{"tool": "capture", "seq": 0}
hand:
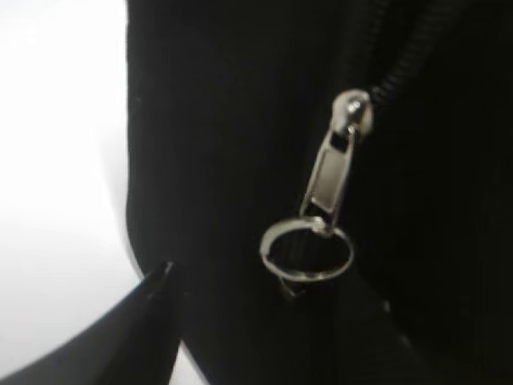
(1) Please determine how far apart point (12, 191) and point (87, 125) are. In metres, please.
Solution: approximately 0.046 m
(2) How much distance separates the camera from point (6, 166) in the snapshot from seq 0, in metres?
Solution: approximately 0.178 m
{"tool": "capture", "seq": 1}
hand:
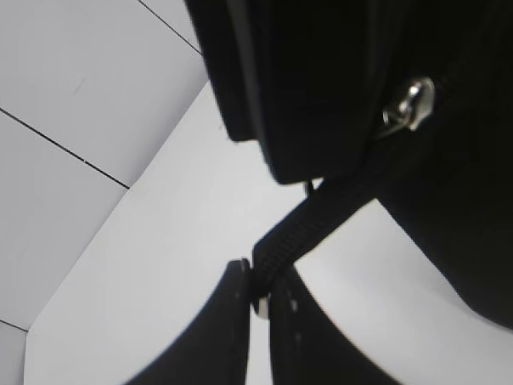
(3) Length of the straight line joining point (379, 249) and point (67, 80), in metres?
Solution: approximately 0.601 m
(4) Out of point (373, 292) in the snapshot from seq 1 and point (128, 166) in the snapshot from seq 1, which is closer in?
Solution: point (373, 292) in the snapshot from seq 1
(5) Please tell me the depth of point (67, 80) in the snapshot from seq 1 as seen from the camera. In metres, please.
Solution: approximately 0.687 m
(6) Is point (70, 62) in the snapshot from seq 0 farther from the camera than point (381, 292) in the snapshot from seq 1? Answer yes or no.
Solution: no
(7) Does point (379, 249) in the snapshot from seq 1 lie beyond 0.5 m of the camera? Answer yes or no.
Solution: no
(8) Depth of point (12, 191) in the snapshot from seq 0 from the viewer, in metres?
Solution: approximately 0.171 m
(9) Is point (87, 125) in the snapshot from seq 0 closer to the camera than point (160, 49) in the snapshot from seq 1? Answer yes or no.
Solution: yes
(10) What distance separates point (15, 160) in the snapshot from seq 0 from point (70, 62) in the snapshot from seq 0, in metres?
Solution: approximately 0.072 m
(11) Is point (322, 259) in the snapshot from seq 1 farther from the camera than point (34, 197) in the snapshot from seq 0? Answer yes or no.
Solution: yes
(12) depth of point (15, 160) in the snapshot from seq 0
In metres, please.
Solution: approximately 0.180 m
